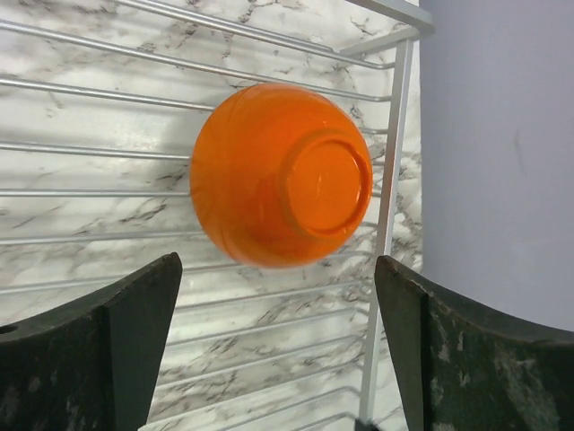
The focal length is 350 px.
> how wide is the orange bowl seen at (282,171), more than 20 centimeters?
no
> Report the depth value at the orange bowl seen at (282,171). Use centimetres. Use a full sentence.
Relative to the camera, the orange bowl seen at (282,171) sits at a depth of 16.8 centimeters.
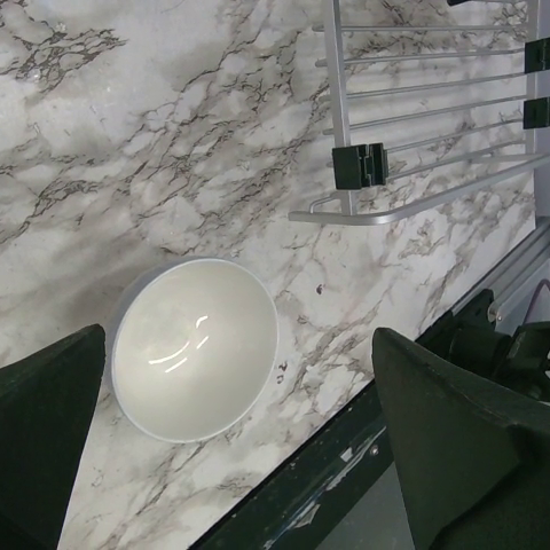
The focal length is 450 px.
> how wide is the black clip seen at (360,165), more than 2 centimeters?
yes
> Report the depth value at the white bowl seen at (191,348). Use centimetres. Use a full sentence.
Relative to the camera, the white bowl seen at (191,348) sits at a depth of 34.7 centimeters.
